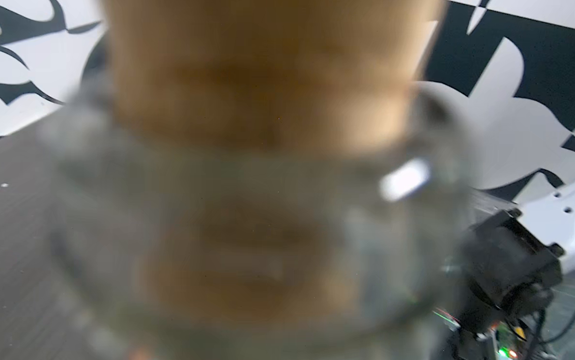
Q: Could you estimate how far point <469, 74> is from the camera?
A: 61.8 cm
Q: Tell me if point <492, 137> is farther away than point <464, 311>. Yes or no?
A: Yes
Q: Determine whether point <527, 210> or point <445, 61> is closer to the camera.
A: Point <527, 210>
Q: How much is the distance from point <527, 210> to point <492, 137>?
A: 31.5 cm
